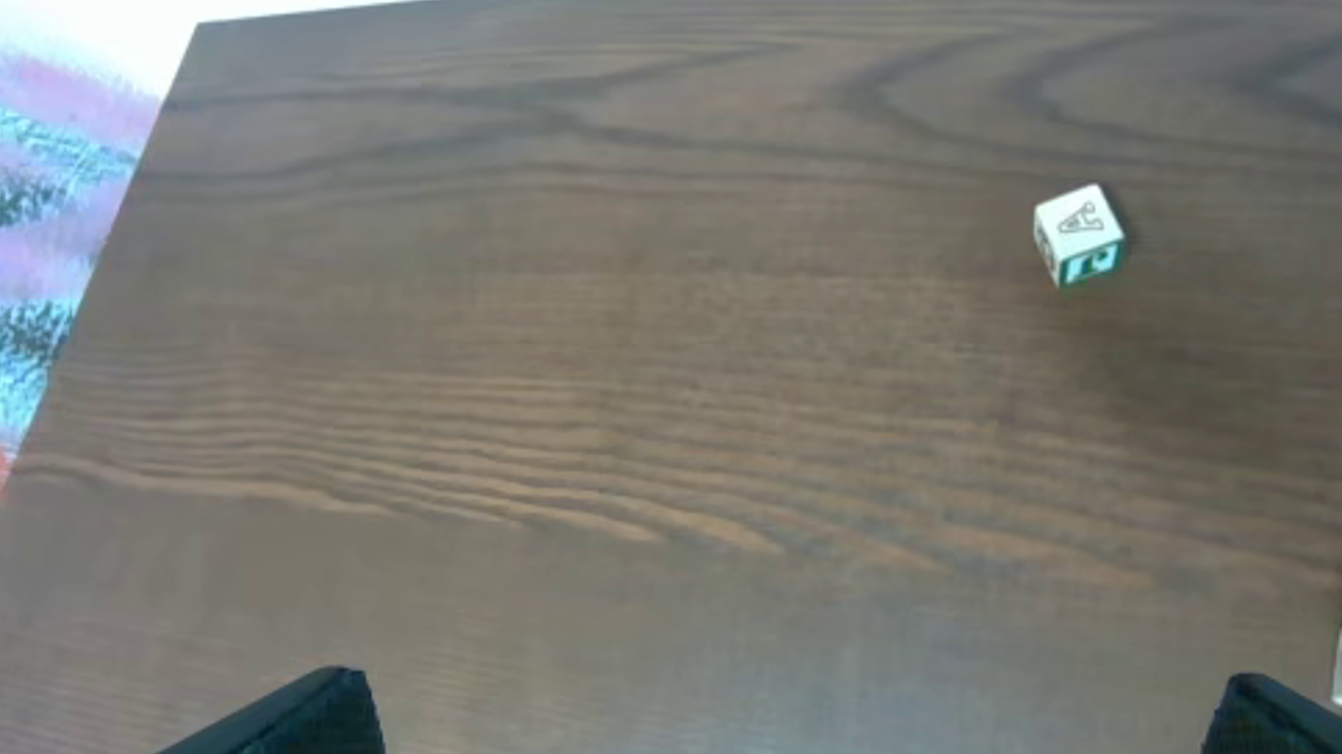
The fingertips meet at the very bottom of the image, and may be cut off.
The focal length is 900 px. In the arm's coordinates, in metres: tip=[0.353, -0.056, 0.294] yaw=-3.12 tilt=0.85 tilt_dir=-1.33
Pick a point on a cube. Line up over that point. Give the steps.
Cube: pixel (1082, 237)
Going straight down, the gripper lands at: (952, 739)
Error right in the picture ≈ 0.071 m
Error up in the picture ≈ 0.209 m
Picture right, in the arm's axes = (cos(yaw), sin(yaw)) = (cos(-3.12), sin(-3.12)) = (-1.000, -0.022)
Picture up, in the arm's axes = (-sin(yaw), cos(yaw)) = (0.022, -1.000)
Move = error right × picture right + error up × picture up = 0.071 × (-1.000, -0.022) + 0.209 × (0.022, -1.000) = (-0.066, -0.211) m
Goal = tip + move = (0.353, -0.056) + (-0.066, -0.211) = (0.287, -0.267) m
Distance to move = √((-0.066)² + (-0.211)²) = 0.221 m
Lined up before the move (within 0.02 m)? 0.221 ≥ 0.02, so no
